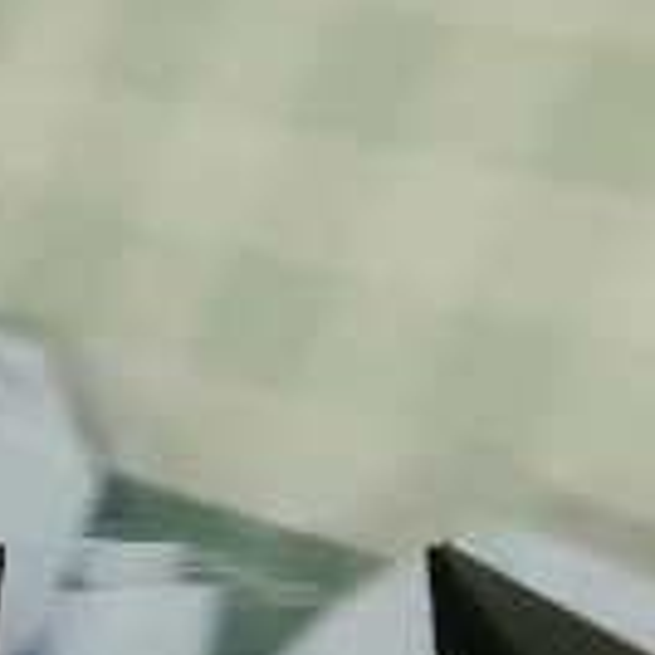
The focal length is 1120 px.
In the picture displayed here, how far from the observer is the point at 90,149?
1.258ft

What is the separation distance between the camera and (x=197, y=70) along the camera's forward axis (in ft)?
1.220

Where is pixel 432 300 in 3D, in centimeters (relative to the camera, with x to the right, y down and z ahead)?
(3.2, -0.8, 34.7)

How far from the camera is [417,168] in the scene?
0.350m

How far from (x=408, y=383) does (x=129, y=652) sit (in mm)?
130

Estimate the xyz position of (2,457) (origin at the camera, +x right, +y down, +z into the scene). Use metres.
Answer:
(-0.113, 0.045, 0.382)

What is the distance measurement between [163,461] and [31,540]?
0.182ft

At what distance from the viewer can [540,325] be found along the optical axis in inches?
13.30

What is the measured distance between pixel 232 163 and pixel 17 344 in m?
0.099

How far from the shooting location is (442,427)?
0.345 meters

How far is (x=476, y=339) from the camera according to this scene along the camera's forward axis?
13.50 inches

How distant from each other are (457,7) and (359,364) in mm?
112

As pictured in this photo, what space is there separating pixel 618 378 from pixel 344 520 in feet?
0.302

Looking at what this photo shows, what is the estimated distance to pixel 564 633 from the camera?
15.8 centimetres

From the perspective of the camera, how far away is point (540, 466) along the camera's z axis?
0.336m

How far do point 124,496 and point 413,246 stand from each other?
0.419ft

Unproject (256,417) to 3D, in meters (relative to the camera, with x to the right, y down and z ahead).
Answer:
(-0.023, 0.029, 0.362)

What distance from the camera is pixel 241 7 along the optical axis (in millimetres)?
368
